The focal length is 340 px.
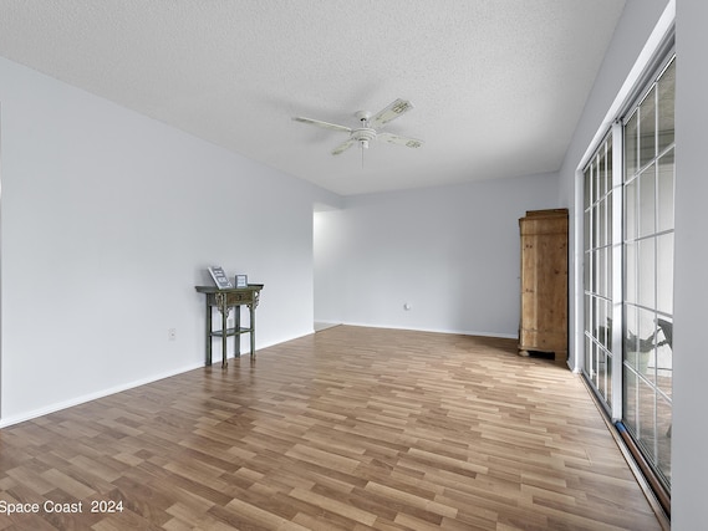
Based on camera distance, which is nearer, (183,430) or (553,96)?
(183,430)

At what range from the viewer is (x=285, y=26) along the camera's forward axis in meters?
2.05

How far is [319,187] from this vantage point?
6173 mm

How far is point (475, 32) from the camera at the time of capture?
2.12 m

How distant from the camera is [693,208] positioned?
1.14 metres

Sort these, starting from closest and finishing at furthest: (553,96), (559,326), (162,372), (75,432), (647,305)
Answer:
(647,305) → (75,432) → (553,96) → (162,372) → (559,326)

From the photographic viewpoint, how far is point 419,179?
18.6 ft

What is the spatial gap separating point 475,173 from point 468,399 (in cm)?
363

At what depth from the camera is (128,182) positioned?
10.3 feet

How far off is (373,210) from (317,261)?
162 cm

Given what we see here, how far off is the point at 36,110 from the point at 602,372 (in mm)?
4855

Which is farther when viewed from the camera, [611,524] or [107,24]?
[107,24]

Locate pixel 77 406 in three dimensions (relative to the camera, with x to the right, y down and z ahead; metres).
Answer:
(-2.21, 1.12, 2.70)

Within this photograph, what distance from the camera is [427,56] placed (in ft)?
7.68

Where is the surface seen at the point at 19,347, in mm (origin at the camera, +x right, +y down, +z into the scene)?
(-2399, 587, 2407)

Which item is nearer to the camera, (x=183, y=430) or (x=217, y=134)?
(x=183, y=430)

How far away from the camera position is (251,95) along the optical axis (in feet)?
9.35

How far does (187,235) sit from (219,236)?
18.0 inches

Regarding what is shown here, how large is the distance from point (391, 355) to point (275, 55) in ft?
11.4

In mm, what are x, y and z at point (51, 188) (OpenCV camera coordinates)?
(-2331, -594, 2594)

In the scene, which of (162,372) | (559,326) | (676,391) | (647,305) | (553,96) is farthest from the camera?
(559,326)

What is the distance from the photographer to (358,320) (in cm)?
679

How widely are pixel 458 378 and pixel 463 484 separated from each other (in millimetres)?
1764
